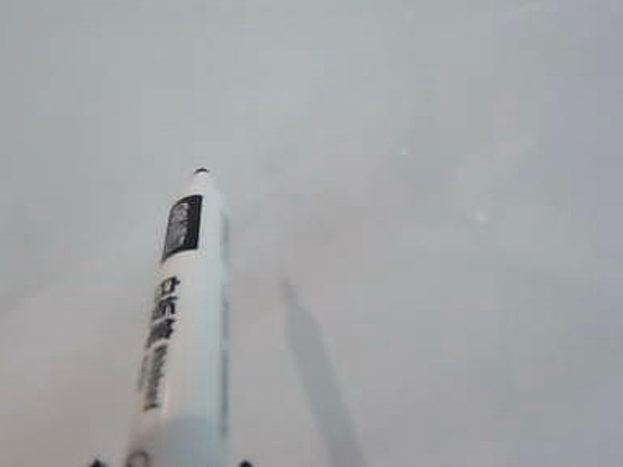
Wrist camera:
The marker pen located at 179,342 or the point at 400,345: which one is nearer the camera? The marker pen located at 179,342
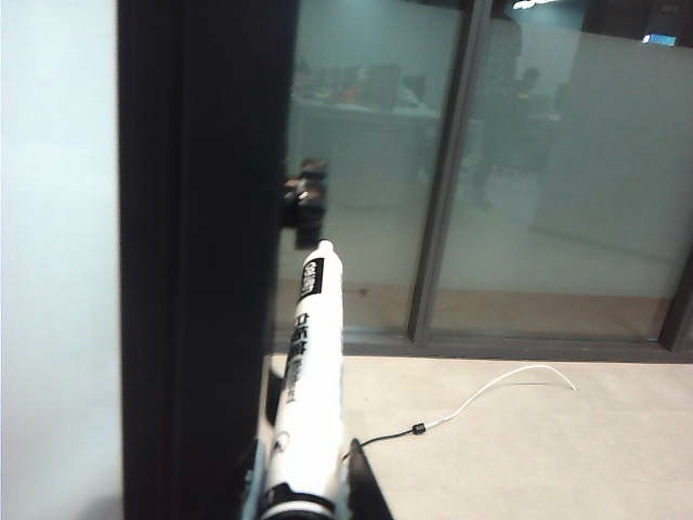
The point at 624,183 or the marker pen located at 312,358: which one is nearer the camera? The marker pen located at 312,358
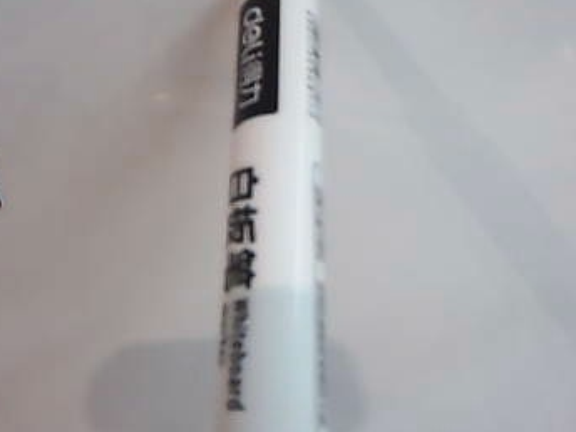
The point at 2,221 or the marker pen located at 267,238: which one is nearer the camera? The marker pen located at 267,238
